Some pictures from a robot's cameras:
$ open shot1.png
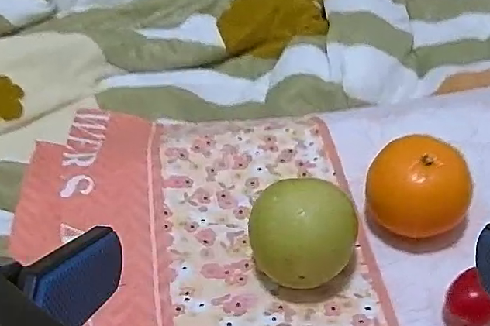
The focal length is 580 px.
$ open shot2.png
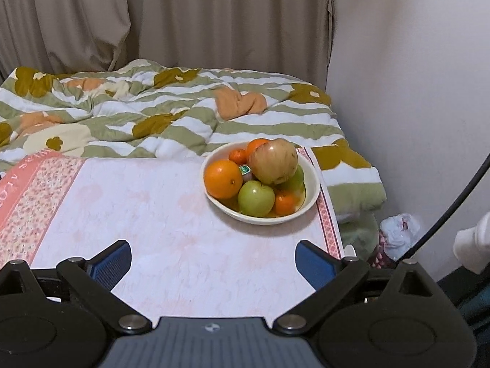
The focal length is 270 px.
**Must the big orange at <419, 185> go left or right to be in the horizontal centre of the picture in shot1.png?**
Left

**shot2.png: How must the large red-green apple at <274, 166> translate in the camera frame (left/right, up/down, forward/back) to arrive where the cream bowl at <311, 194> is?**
Right 74 mm, down 42 mm, forward 47 mm

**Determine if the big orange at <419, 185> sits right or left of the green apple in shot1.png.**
Right

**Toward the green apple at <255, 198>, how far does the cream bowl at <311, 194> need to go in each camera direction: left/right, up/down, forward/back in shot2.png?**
Left 101 mm, down 3 mm, back 41 mm

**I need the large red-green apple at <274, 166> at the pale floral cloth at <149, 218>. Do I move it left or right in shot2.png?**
Left

